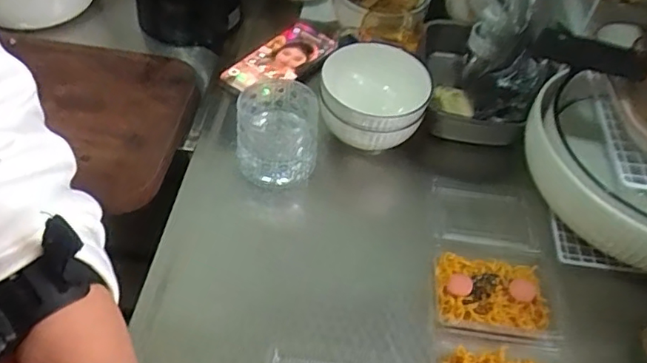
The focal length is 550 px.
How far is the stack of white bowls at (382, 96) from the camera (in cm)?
60.4
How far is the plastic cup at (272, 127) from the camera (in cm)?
57.1
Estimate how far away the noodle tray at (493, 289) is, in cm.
49.6
